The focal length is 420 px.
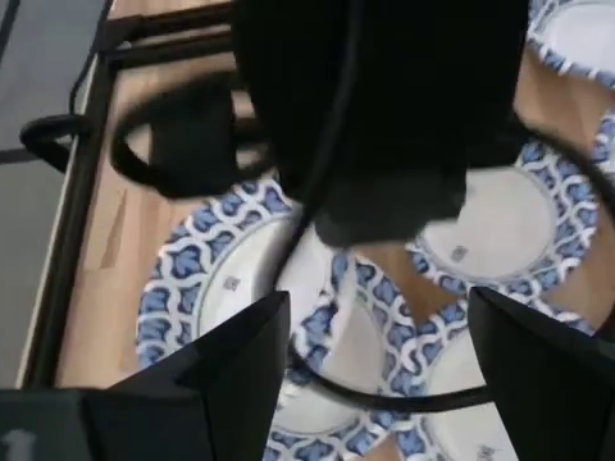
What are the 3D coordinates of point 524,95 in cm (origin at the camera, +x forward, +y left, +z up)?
(45.1, -24.5, 15.3)

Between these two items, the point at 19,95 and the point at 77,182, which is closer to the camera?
the point at 77,182

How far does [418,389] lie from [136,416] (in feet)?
1.111

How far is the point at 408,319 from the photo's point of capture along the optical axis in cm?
33.1

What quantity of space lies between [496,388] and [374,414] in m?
0.265

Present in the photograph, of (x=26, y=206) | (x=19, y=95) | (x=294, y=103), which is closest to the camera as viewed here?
(x=294, y=103)

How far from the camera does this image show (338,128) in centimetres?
10.3

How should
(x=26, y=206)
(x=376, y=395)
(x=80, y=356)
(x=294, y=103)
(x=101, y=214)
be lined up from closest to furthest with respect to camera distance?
(x=294, y=103)
(x=376, y=395)
(x=80, y=356)
(x=101, y=214)
(x=26, y=206)

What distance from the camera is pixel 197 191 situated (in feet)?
0.650

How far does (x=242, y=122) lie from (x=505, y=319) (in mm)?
145

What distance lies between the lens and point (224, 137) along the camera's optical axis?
7.37 inches

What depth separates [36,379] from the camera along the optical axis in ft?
1.444

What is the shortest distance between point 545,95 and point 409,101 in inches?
17.36

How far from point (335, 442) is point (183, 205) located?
0.311m

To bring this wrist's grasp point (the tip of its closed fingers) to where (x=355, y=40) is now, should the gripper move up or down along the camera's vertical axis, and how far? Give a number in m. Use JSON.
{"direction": "up", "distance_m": 0.061}

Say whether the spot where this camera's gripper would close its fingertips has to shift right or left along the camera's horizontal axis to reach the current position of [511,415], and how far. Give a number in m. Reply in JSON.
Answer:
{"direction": "right", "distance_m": 0.024}

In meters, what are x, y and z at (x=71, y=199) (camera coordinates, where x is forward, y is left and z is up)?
(0.525, 0.288, 0.038)

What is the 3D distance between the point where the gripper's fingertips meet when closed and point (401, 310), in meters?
0.238

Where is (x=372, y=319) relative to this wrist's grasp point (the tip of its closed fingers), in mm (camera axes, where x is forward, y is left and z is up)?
(258, -40, -59)

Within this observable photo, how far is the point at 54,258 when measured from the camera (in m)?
0.498

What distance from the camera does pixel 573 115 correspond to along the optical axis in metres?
0.429

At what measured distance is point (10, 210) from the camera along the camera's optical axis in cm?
169.6

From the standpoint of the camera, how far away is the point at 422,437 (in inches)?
12.75

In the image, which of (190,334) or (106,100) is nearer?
(190,334)

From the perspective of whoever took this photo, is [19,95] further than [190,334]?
Yes

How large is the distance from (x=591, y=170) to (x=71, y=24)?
2404 mm

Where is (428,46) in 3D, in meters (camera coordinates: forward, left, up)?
(0.089, -0.026, 0.040)
